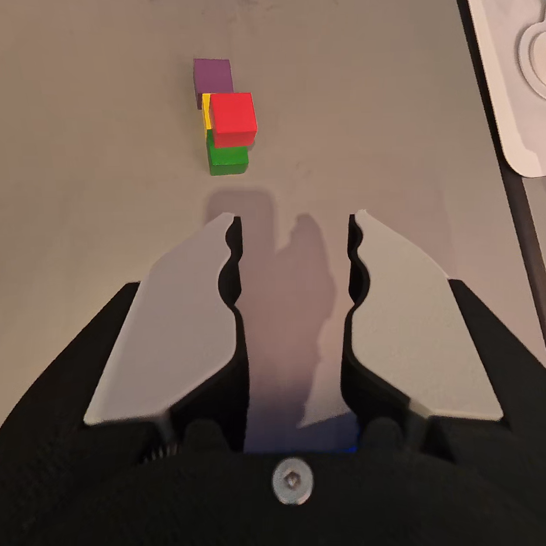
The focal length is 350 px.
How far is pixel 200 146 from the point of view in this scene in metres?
0.252

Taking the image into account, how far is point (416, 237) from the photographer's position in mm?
287

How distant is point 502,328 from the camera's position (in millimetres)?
77

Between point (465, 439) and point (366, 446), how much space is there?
0.66 inches

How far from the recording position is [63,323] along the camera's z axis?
235mm

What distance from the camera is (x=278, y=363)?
0.263 m

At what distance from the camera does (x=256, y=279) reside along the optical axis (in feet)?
0.853

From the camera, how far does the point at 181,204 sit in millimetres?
249

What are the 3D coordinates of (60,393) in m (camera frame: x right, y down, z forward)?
(-0.040, 0.022, 0.073)

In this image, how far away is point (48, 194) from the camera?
0.765 ft

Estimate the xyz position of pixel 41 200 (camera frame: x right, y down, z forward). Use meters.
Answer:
(-0.146, -0.049, 0.232)

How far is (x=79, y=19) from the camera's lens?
0.236 meters

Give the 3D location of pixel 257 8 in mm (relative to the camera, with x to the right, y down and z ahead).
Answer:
(-12, -215, 261)

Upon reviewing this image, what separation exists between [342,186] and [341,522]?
25.2 centimetres
